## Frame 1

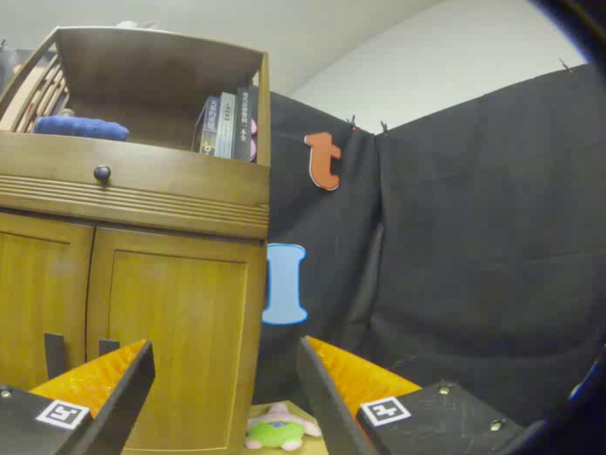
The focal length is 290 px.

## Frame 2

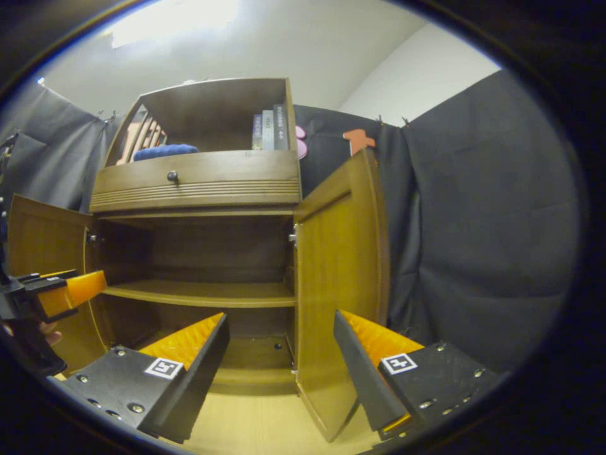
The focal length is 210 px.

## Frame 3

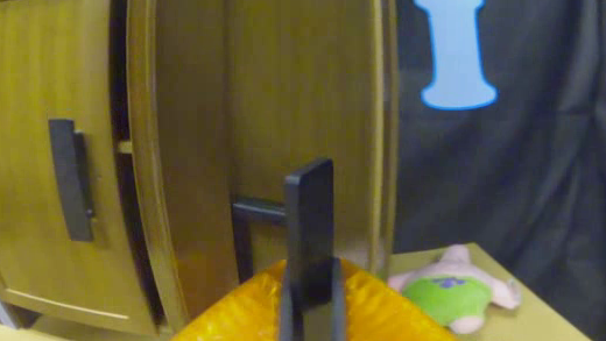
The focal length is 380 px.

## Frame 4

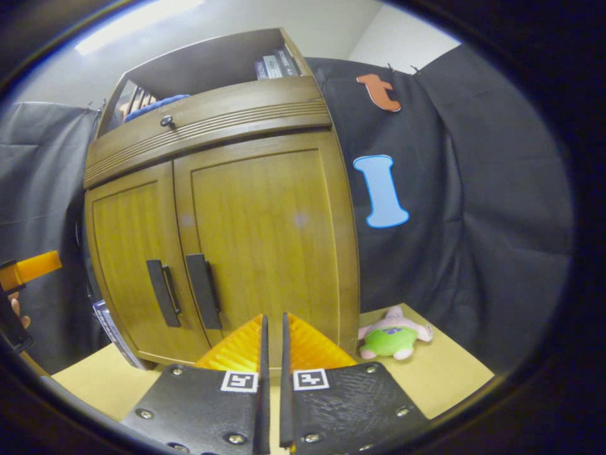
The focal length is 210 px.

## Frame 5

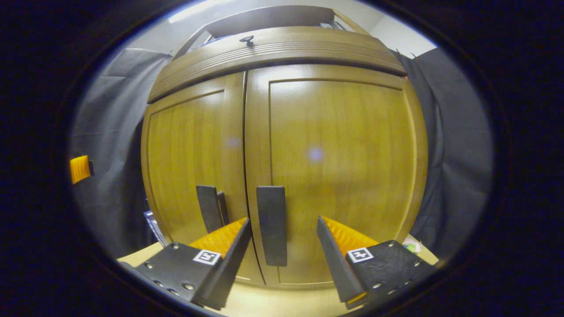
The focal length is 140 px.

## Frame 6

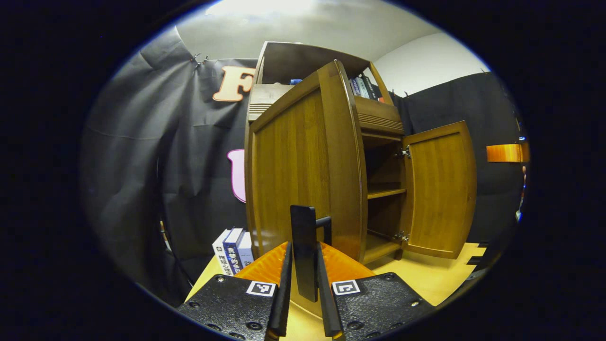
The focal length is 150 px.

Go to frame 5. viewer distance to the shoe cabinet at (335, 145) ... 157 mm.
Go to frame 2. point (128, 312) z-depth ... 409 mm.
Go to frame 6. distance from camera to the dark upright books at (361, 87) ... 583 mm.
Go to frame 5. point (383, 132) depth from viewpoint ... 145 mm.
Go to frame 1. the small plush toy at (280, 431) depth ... 515 mm.
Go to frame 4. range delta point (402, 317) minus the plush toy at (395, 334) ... 76 mm.
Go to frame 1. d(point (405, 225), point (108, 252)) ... 1095 mm.
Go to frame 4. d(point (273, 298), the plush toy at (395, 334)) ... 360 mm.
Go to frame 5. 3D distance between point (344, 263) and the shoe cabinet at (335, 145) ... 137 mm.
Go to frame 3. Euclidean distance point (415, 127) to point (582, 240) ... 663 mm.
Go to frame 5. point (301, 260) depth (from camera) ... 179 mm.
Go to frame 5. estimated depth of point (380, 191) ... 153 mm.
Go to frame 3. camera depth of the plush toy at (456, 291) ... 514 mm.
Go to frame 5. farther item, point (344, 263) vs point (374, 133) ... Point (374, 133).
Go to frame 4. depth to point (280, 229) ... 295 mm.
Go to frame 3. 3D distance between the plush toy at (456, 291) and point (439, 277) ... 45 mm.
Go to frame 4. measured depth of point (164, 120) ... 252 mm.
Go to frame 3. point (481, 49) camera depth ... 717 mm.
